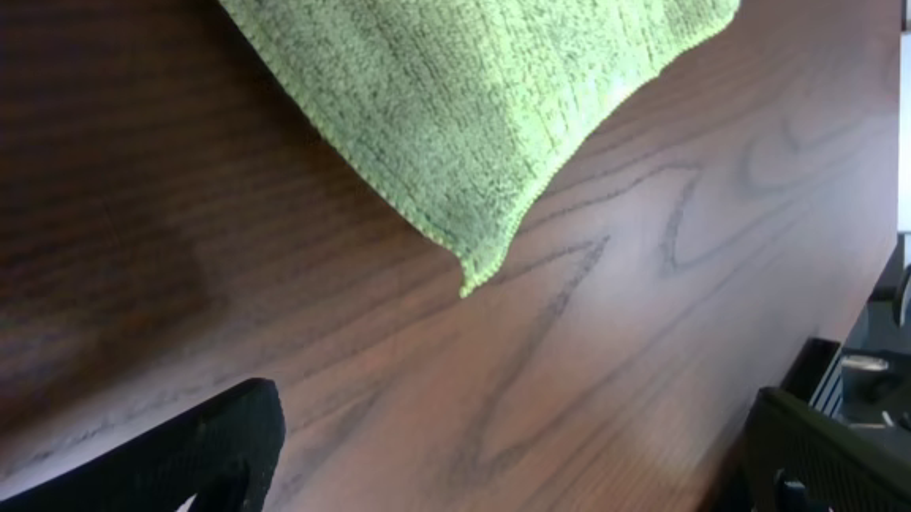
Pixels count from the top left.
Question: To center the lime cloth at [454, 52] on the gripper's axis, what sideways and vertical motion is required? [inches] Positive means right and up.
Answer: -0.6, 2.1

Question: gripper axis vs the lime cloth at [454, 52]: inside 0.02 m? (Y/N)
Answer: N

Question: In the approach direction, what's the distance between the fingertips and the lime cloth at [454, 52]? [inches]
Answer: 3.4

